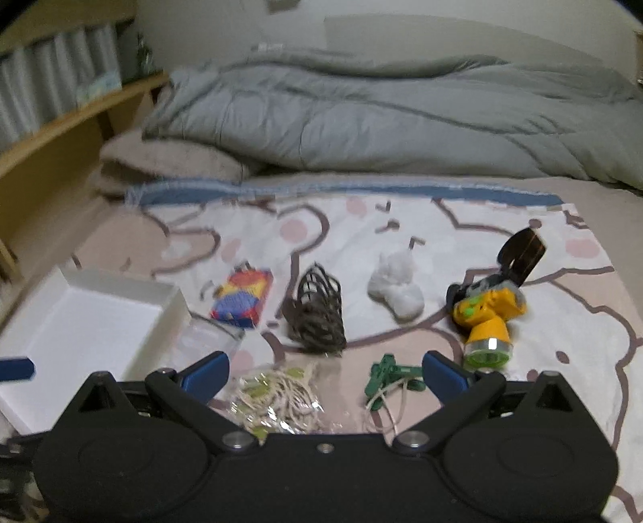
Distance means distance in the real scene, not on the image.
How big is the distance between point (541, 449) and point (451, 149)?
0.64 metres

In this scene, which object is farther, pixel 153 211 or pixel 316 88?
pixel 316 88

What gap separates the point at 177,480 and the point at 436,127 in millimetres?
685

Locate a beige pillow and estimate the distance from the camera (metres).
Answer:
[169, 161], 0.581 metres

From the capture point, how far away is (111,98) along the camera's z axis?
23.77 inches

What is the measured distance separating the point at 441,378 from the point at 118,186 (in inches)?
33.80

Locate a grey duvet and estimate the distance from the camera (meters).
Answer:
(402, 113), 0.581 meters

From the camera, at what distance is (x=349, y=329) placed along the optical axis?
0.32 metres

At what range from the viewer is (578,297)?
290 millimetres

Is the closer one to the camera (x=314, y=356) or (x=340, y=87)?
(x=314, y=356)

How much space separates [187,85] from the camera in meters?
0.54

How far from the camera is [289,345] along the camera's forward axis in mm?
314

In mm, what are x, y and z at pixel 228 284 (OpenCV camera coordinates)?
(-132, 7, 384)

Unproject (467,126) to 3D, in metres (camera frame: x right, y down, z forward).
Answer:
(0.308, -0.337, 0.546)

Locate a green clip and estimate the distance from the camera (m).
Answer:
(387, 373), 0.253 m

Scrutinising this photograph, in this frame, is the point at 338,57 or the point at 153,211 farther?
the point at 338,57

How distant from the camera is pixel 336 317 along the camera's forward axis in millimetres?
304

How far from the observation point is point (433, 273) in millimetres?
363

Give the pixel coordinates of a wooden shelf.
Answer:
(60,132)

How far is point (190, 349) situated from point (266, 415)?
15.1 centimetres

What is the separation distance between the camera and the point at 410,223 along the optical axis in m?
0.42
